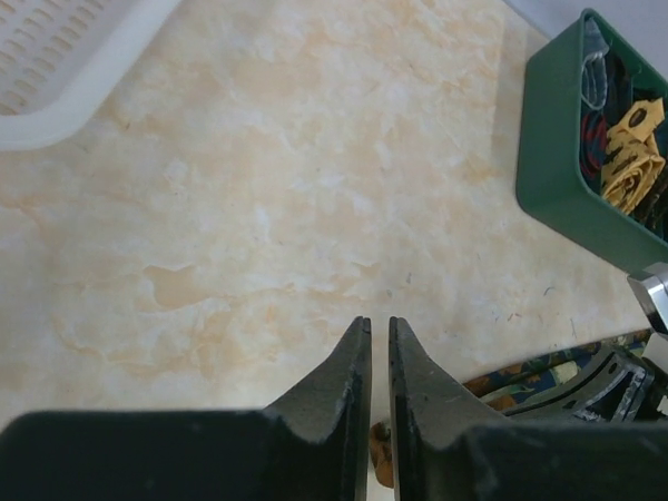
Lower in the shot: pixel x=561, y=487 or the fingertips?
pixel x=561, y=487
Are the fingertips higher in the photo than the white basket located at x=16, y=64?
no
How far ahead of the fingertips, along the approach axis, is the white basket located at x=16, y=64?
18.6cm
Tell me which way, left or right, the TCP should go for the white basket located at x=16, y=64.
left
